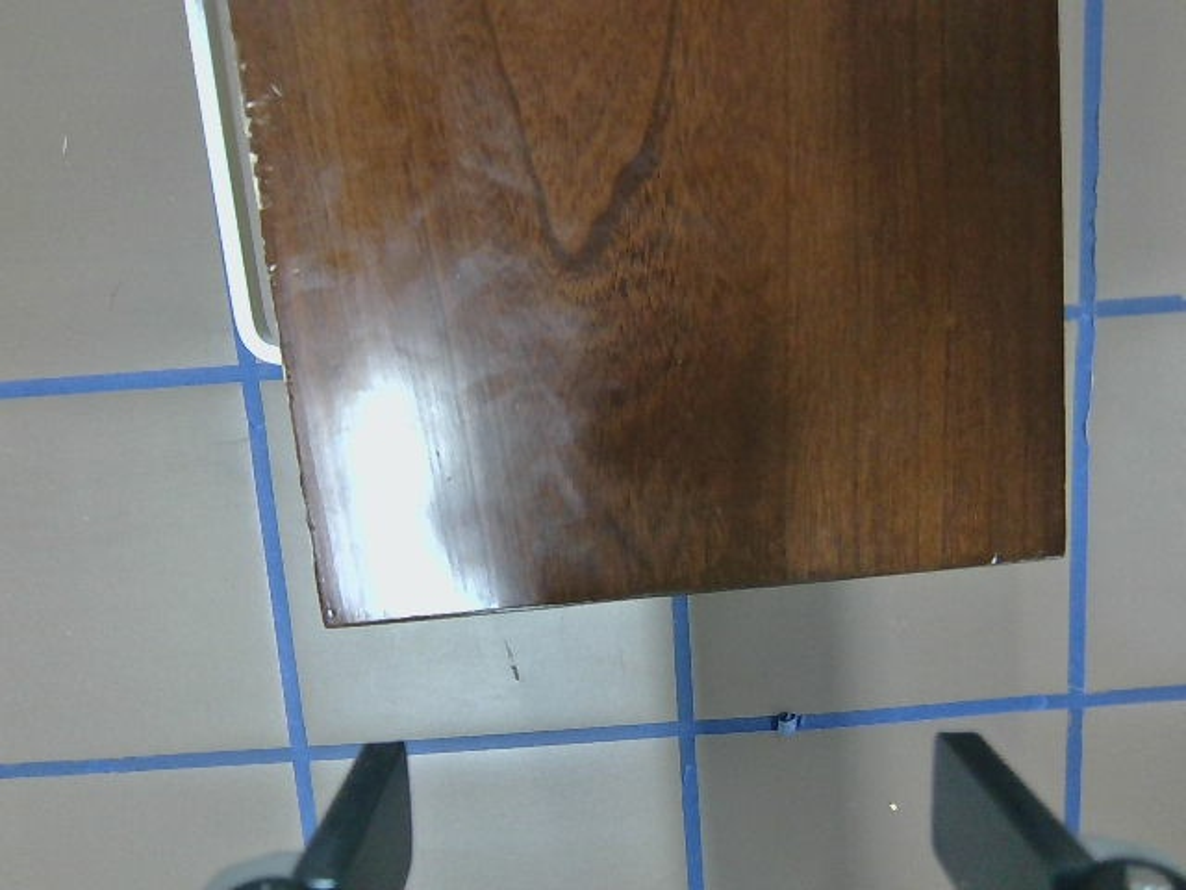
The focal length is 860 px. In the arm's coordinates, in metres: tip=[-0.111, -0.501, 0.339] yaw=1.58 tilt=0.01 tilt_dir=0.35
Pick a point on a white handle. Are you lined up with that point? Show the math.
White handle: at (245, 286)
Spot straight below the gripper: (635, 568)
Offset right in the picture: about -0.148 m
Offset up in the picture: about 0.101 m
Picture right, in the arm's axes = (cos(yaw), sin(yaw)) = (cos(1.58), sin(1.58)) = (-0.009, 1.000)
Picture up, in the arm's axes = (-sin(yaw), cos(yaw)) = (-1.000, -0.009)
Move = offset right * picture right + offset up * picture up = -0.148 * (-0.009, 1.000) + 0.101 * (-1.000, -0.009) = (-0.100, -0.149) m
Target = tip + move = (-0.111, -0.501) + (-0.100, -0.149) = (-0.211, -0.650) m
Distance to move = sqrt((-0.100)^2 + (-0.149)^2) = 0.179 m
Lined up (within 0.02 m)? 0.179 >= 0.02, so no
